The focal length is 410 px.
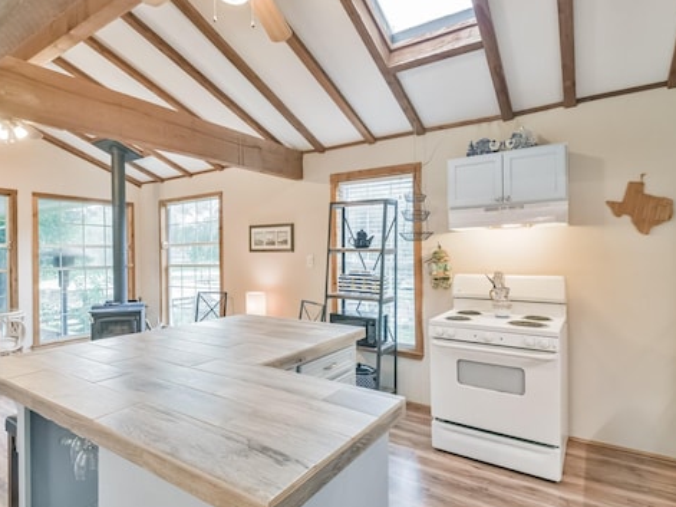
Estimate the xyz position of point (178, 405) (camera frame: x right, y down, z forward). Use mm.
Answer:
(-443, 420, 1079)

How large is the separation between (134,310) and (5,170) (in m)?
2.39

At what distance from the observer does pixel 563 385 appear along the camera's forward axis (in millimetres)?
2799

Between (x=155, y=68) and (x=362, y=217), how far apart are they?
2.35 meters

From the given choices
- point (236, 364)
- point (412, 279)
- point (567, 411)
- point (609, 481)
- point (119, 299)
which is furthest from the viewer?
point (119, 299)

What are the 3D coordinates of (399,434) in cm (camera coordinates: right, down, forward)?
(47, 144, 324)

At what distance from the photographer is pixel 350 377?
7.56 ft

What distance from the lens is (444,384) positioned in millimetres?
2913

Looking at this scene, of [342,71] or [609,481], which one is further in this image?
[342,71]

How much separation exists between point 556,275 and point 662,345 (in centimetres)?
76

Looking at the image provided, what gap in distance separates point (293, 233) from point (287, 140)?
39.9 inches

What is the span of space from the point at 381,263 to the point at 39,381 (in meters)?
2.80

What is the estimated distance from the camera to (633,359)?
2970mm

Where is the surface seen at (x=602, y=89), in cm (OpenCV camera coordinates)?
(181, -113, 299)

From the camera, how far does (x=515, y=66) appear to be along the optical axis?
9.49ft

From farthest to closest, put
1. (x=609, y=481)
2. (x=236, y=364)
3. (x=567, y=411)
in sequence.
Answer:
(x=567, y=411) > (x=609, y=481) > (x=236, y=364)

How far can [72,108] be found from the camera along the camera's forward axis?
2.48 m

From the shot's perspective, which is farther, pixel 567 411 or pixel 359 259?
pixel 359 259

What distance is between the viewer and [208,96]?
372 centimetres

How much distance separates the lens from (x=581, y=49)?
2698 millimetres

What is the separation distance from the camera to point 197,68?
336 centimetres

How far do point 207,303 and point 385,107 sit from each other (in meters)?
3.55

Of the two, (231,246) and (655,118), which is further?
(231,246)
